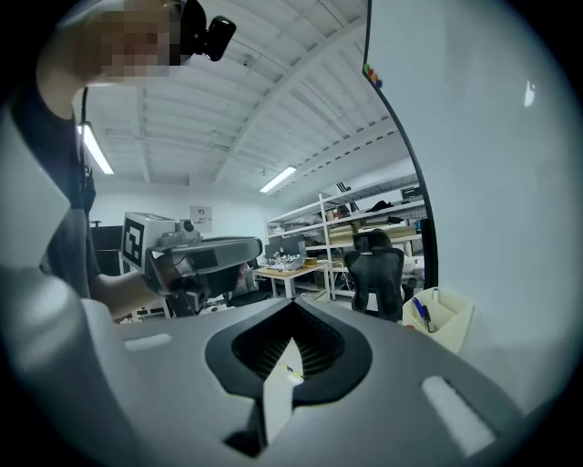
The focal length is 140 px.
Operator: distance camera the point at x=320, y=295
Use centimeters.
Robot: 216.8 cm
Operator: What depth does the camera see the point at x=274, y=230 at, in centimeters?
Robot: 369.1 cm
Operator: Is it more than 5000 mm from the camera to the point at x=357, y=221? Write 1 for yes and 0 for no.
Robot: 0
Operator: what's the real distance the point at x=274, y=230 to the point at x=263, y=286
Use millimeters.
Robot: 1575 mm
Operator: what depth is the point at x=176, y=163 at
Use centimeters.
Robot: 207.3 cm
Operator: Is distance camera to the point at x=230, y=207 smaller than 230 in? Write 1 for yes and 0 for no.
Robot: 1
